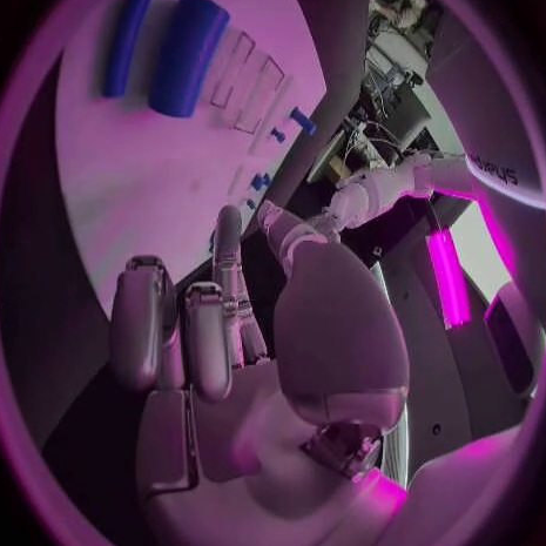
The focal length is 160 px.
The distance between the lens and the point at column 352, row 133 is 42.6 inches.
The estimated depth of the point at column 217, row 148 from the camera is 6.0 inches.
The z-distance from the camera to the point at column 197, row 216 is 8.4 inches.
